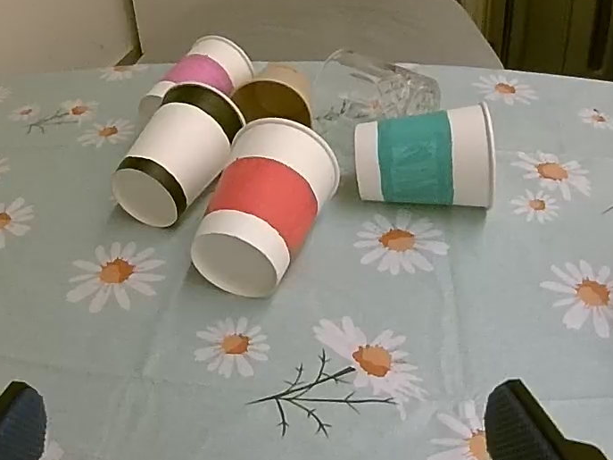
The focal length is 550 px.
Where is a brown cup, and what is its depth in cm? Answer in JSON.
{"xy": [275, 96], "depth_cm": 40.6}
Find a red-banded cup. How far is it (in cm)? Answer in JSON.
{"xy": [261, 210], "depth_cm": 30.0}
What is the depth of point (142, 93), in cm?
57.0
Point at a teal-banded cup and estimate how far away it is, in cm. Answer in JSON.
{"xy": [426, 168], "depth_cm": 33.9}
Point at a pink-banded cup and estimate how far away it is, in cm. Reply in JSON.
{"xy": [203, 67], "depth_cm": 45.6}
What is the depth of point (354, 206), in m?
0.384
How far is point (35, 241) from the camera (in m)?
0.386
